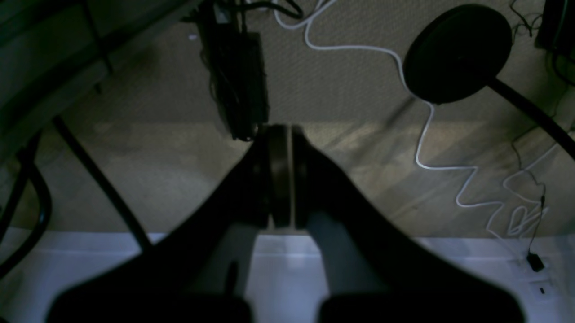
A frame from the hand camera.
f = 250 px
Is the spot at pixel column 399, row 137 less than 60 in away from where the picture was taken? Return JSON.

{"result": true}

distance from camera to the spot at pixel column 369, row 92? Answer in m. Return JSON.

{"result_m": 0.571}

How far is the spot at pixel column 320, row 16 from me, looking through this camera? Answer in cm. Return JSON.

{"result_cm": 46.3}

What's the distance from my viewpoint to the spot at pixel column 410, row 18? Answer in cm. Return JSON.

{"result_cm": 46.7}

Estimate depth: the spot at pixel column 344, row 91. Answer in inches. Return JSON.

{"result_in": 22.3}

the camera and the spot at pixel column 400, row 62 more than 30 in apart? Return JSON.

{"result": false}

